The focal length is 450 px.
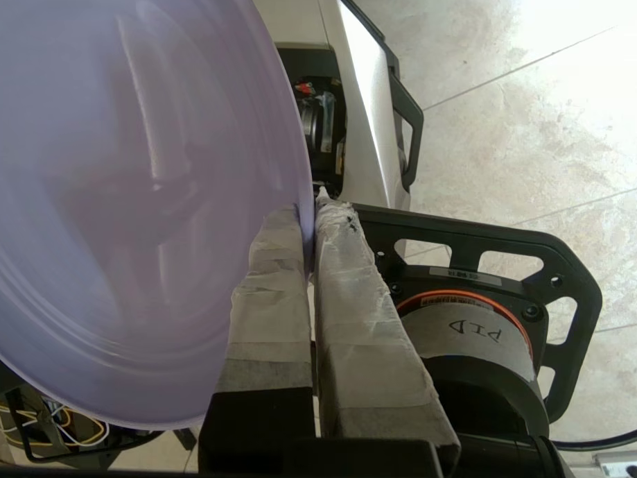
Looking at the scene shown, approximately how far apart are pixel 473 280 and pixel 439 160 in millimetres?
848

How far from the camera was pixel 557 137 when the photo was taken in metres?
0.99

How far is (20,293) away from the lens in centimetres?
19.5

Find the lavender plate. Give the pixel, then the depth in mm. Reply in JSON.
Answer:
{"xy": [68, 194], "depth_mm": 195}

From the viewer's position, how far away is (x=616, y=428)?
1.27 metres

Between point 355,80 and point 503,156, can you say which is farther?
point 503,156

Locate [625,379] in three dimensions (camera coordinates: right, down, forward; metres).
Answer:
(0.771, 0.356, 1.203)

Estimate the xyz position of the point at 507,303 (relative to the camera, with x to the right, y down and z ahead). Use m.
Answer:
(0.109, 0.038, 0.272)

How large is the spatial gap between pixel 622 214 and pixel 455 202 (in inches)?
13.40

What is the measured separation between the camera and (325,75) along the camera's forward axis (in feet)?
2.73

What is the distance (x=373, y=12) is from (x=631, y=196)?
0.68m

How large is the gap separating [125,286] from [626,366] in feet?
4.38

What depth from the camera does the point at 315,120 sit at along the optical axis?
93.0 cm

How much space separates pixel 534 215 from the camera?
3.542 ft

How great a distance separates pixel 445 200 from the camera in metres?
1.11

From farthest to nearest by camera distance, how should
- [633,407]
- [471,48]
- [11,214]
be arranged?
1. [633,407]
2. [471,48]
3. [11,214]

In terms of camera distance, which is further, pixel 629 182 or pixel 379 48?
pixel 629 182

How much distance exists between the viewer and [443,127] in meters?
1.04
